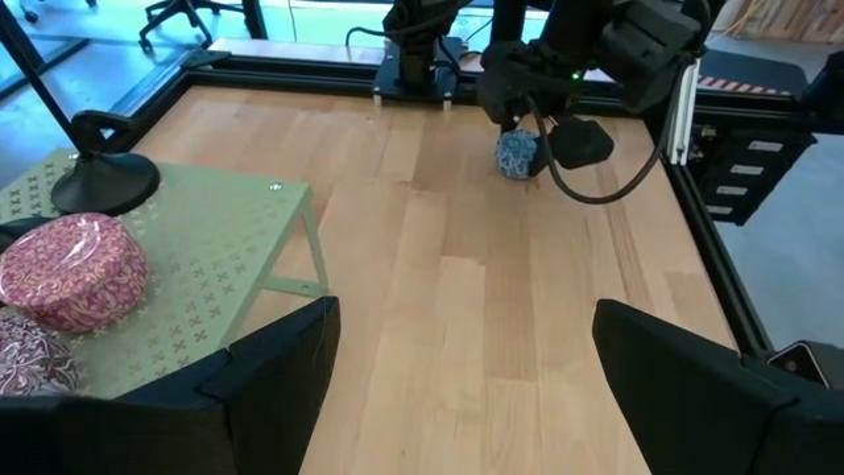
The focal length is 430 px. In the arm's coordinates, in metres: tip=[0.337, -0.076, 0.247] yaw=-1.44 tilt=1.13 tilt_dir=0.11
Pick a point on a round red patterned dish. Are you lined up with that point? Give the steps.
Round red patterned dish: pixel (74, 269)
Where the gripper would land if lowered straight down: below the picture
Offset right in the picture ≈ -0.185 m
Offset up in the picture ≈ 0.078 m
Picture right, in the arm's axes = (cos(yaw), sin(yaw)) = (cos(-1.44), sin(-1.44)) = (0.130, -0.991)
Picture up, in the arm's axes = (-sin(yaw), cos(yaw)) = (0.991, 0.130)
Move = offset right × picture right + offset up × picture up = -0.185 × (0.130, -0.991) + 0.078 × (0.991, 0.130) = (0.053, 0.193) m
Goal = tip + move = (0.337, -0.076) + (0.053, 0.193) = (0.390, 0.117) m
Distance to move = √(0.053² + 0.193²) = 0.200 m
Lined up (within 0.02 m)? 0.200 ≥ 0.02, so no
